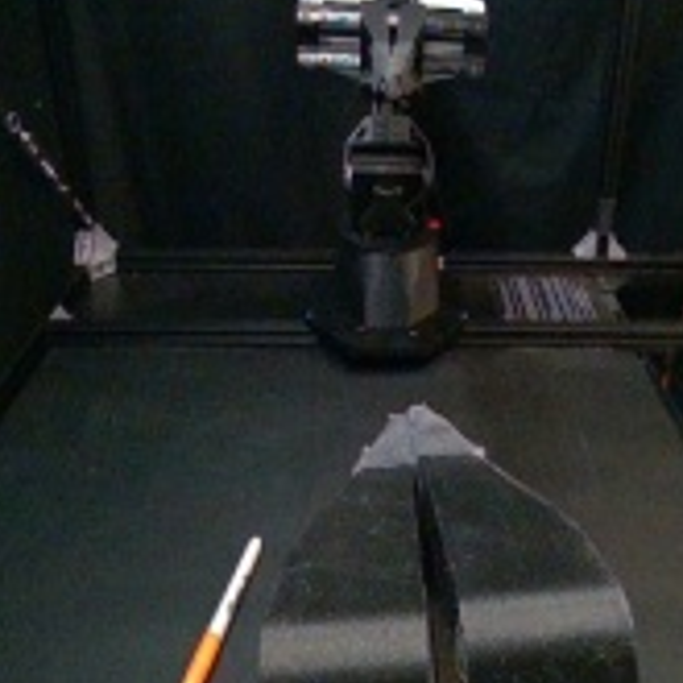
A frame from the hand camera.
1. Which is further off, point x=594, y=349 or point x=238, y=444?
Point x=594, y=349
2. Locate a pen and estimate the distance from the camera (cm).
x=221, y=627, 48.8 centimeters
